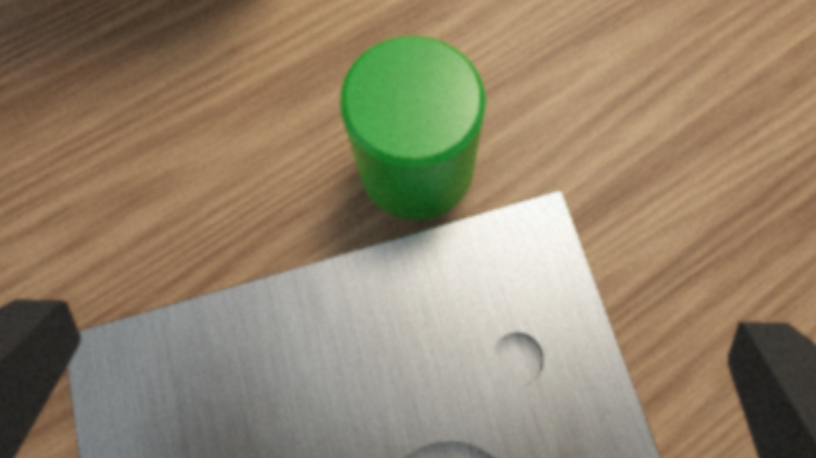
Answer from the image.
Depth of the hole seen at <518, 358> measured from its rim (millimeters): 4
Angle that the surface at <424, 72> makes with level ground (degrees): 0
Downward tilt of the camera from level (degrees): 75
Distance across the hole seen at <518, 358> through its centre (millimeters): 12
